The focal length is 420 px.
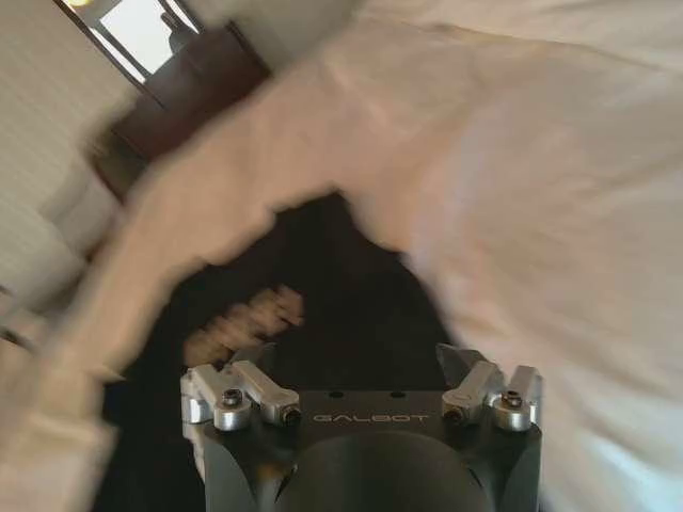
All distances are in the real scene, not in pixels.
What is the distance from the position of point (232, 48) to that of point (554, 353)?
9.922 ft

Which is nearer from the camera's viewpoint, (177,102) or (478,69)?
(478,69)

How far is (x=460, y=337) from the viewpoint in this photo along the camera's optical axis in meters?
0.376

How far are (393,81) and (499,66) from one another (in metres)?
0.227

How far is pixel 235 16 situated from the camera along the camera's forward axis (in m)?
3.100

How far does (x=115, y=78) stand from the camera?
316.4 cm

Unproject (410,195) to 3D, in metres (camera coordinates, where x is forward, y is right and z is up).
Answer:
(0.546, 0.097, 0.083)

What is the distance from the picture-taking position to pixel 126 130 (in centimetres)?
295.9

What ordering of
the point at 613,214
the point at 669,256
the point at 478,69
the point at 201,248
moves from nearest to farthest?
the point at 669,256
the point at 613,214
the point at 478,69
the point at 201,248

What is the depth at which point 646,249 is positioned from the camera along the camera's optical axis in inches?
12.42

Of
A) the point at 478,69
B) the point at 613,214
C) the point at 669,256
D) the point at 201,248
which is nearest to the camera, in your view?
the point at 669,256

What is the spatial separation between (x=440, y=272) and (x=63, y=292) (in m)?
3.616

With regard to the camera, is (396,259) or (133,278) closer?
(396,259)

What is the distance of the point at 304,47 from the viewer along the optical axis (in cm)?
327.1

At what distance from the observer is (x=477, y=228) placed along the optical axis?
1.430 feet

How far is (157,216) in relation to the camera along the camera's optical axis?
1307mm

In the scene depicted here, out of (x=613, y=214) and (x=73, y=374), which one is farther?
(x=73, y=374)

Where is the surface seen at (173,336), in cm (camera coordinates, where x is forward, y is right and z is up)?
(62.3, -24.2, -11.5)

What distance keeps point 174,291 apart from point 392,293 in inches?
16.68

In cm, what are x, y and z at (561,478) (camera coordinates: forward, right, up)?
(27.6, 15.1, -14.6)

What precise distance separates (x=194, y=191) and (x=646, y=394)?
3.650ft

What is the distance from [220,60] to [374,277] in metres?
2.840

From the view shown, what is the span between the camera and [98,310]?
94.1 centimetres
